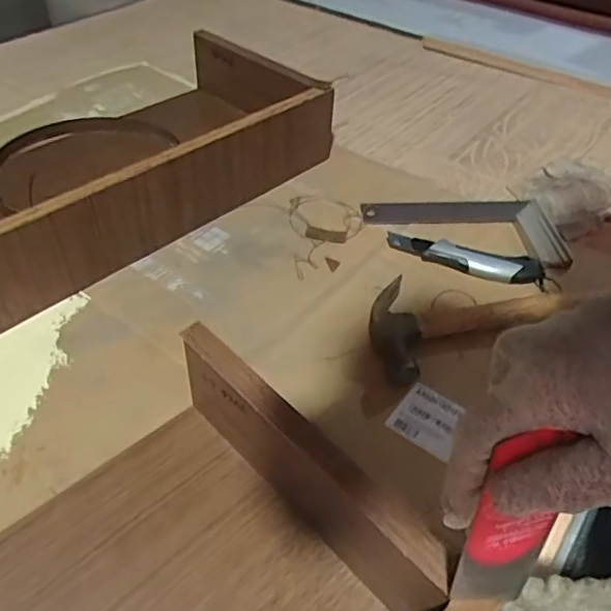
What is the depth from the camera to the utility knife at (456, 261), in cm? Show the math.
Edges: (388, 243), (545, 276)
Physical size parallel to the image plane ≈ 20.0 cm
Apparent size = √((545 - 388)² + (276 - 243)²) = 160 px
Focal length ≈ 580 px
Distance from the camera = focal length × physical size / apparent size = 580 × 20.0 / 160 = 72.5 cm
